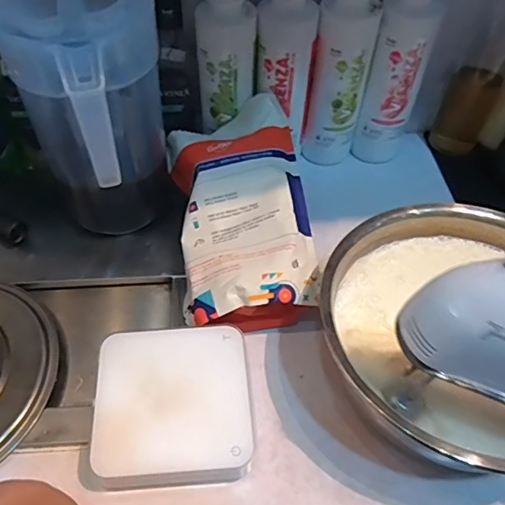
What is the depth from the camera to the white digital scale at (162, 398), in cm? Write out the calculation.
Edges: (93, 407), (251, 408)
Real size parallel to the image plane ~ 16.4 cm
Apparent size = sqrt((251 - 93)**2 + (408 - 407)**2) = 158 px
Focal length ~ 490 px
Distance = focal length * real size / apparent size = 490 * 16.4 / 158 = 50.9 cm
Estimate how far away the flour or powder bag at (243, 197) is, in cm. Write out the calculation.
Edges: (254, 95), (278, 327)
Real size parallel to the image plane ~ 29.8 cm
Apparent size = sqrt((278 - 254)**2 + (327 - 95)**2) = 233 px
Distance = focal length * real size / apparent size = 490 * 29.8 / 233 = 62.7 cm
